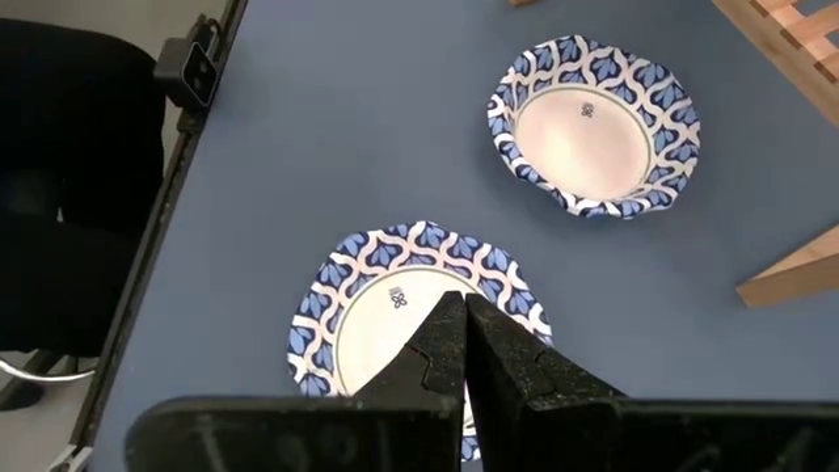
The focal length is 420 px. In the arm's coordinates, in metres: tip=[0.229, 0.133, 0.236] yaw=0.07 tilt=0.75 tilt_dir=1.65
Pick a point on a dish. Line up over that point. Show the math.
Dish: pixel (593, 117)
Where the gripper would land: (443, 374)
Gap right in the image ≈ 0.138 m
Gap up in the image ≈ 0.223 m
Image right, in the arm's axes = (cos(yaw), sin(yaw)) = (cos(0.07), sin(0.07)) = (0.998, 0.070)
Image up, in the arm's axes = (-sin(yaw), cos(yaw)) = (-0.070, 0.998)
Move = gap right × image right + gap up × image up = 0.138 × (0.998, 0.070) + 0.223 × (-0.070, 0.998) = (0.122, 0.232) m
New position = tip + move = (0.229, 0.133) + (0.122, 0.232) = (0.351, 0.365) m
Distance to move = √(0.122² + 0.232²) = 0.262 m
Already lined up (within 0.02 m)? 0.262 ≥ 0.02, so no
